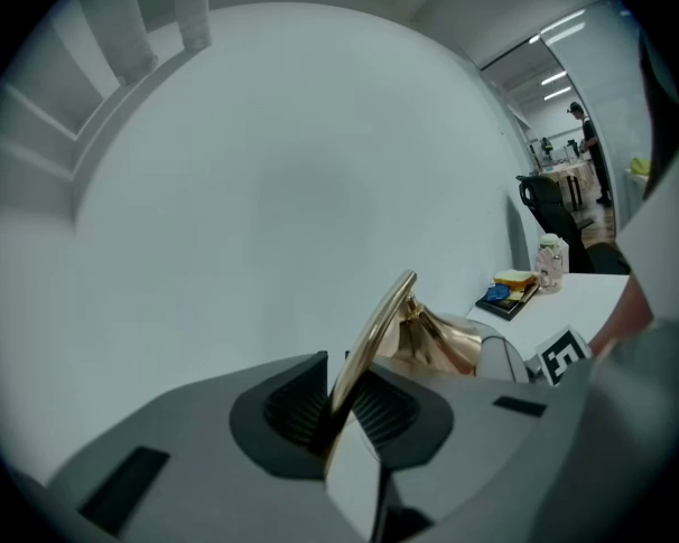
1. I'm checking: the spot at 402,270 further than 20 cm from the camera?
Yes.
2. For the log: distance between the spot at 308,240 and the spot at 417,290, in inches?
12.4 in.
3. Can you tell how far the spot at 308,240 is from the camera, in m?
0.331 m.
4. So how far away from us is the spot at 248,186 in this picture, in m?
0.284 m.
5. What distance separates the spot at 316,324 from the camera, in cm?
34.6 cm.
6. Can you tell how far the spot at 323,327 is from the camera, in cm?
35.1 cm.
